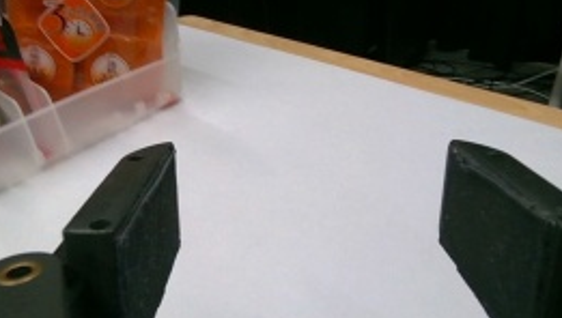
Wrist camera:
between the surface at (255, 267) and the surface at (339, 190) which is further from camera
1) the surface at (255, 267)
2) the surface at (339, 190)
2) the surface at (339, 190)
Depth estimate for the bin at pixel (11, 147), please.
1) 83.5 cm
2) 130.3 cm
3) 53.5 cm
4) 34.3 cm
4) 34.3 cm
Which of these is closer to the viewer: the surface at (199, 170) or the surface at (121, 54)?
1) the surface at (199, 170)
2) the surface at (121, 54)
1) the surface at (199, 170)
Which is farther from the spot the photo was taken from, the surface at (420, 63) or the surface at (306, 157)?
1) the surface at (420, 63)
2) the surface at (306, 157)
1) the surface at (420, 63)
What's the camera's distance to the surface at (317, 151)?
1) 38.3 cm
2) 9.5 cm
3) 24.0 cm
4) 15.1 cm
1) 38.3 cm
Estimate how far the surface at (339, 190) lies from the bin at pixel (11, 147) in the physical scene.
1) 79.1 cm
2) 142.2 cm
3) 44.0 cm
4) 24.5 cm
4) 24.5 cm
